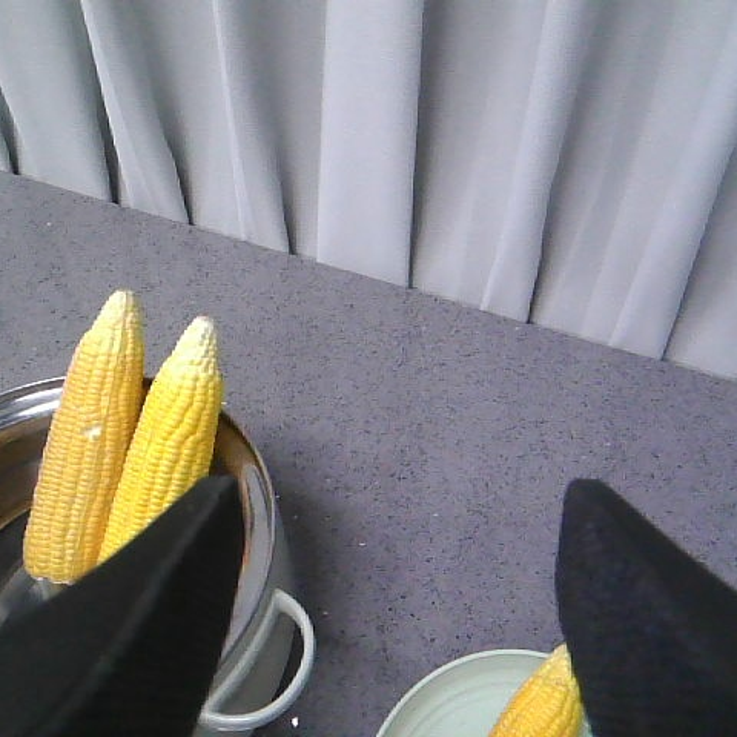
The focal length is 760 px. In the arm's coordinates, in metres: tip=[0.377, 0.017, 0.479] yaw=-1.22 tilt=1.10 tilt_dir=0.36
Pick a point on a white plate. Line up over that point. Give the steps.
White plate: pixel (458, 702)
Going straight down, the gripper lands: below the picture
Offset right in the picture ≈ 0.039 m
Offset up in the picture ≈ 0.097 m
Picture right, in the arm's axes = (cos(yaw), sin(yaw)) = (cos(-1.22), sin(-1.22)) = (0.344, -0.939)
Picture up, in the arm's axes = (-sin(yaw), cos(yaw)) = (0.939, 0.344)
Move = offset right × picture right + offset up × picture up = 0.039 × (0.344, -0.939) + 0.097 × (0.939, 0.344) = (0.104, -0.003) m
New position = tip + move = (0.377, 0.017) + (0.104, -0.003) = (0.481, 0.014) m
Distance to move = √(0.104² + (-0.003)²) = 0.104 m
Lined up already (within 0.02 m)? 0.104 ≥ 0.02, so no
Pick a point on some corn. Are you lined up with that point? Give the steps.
Corn: pixel (92, 423)
Going straight down, the gripper lands: below the picture
Offset right in the picture ≈ -0.178 m
Offset up in the picture ≈ 0.204 m
Picture right, in the arm's axes = (cos(yaw), sin(yaw)) = (cos(-1.22), sin(-1.22)) = (0.344, -0.939)
Picture up, in the arm's axes = (-sin(yaw), cos(yaw)) = (0.939, 0.344)
Move = offset right × picture right + offset up × picture up = -0.178 × (0.344, -0.939) + 0.204 × (0.939, 0.344) = (0.130, 0.237) m
New position = tip + move = (0.377, 0.017) + (0.130, 0.237) = (0.507, 0.254) m
Distance to move = √(0.130² + 0.237²) = 0.270 m
Lined up (within 0.02 m)? 0.270 ≥ 0.02, so no
